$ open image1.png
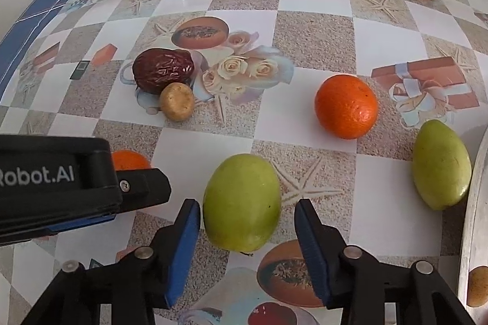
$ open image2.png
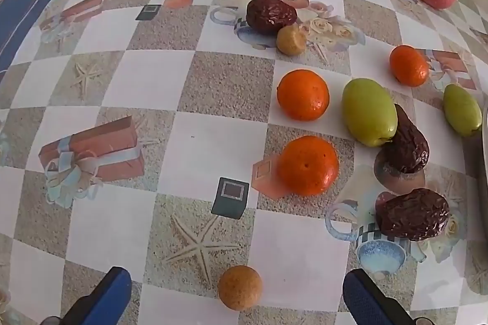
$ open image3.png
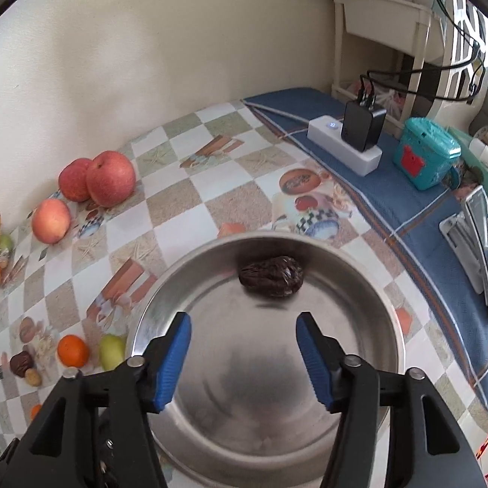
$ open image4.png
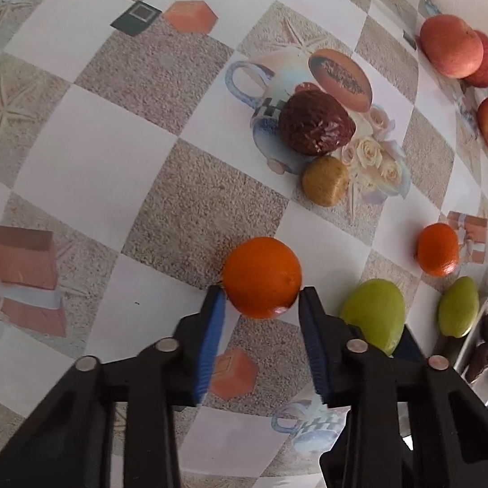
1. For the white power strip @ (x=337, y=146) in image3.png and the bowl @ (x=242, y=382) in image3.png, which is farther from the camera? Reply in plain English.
The white power strip is more distant.
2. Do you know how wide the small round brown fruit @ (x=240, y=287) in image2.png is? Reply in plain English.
Around 2.6 cm across.
